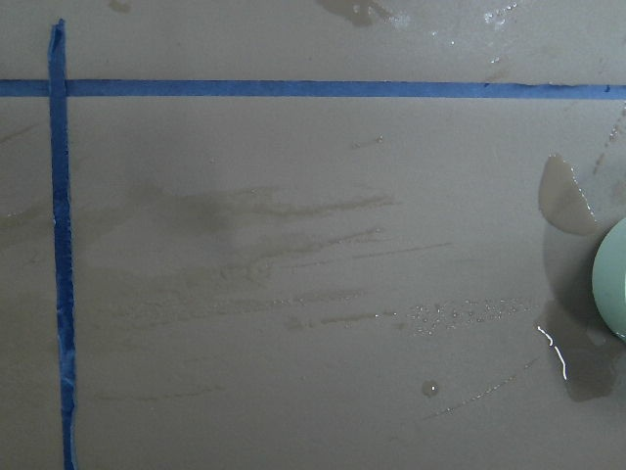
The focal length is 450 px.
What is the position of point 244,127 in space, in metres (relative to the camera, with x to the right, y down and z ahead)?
(-0.043, -0.068, 0.283)

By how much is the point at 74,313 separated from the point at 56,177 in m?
0.08

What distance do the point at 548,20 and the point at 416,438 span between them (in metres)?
0.29

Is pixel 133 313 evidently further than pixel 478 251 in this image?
No

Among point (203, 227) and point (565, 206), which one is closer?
point (203, 227)

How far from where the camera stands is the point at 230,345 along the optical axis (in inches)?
11.28

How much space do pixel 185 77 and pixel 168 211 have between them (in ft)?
0.27

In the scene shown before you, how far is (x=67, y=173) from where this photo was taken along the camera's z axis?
272 mm

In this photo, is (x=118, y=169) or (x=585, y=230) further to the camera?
(x=585, y=230)

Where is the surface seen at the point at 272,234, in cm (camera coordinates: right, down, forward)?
(-2.6, -0.2, 28.8)

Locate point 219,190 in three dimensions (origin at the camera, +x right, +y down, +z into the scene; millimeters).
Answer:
(-58, -29, 283)

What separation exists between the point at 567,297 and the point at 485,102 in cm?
14.5

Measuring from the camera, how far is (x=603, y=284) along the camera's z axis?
29.3 cm

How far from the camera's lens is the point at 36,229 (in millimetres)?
270

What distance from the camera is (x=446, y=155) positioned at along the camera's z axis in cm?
30.0

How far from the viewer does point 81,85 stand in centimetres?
27.1

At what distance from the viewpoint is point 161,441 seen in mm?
283

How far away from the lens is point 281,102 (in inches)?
11.25

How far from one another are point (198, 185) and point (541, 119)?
0.759 ft

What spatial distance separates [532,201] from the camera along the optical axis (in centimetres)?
30.8

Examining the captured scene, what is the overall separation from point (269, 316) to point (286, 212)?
67mm
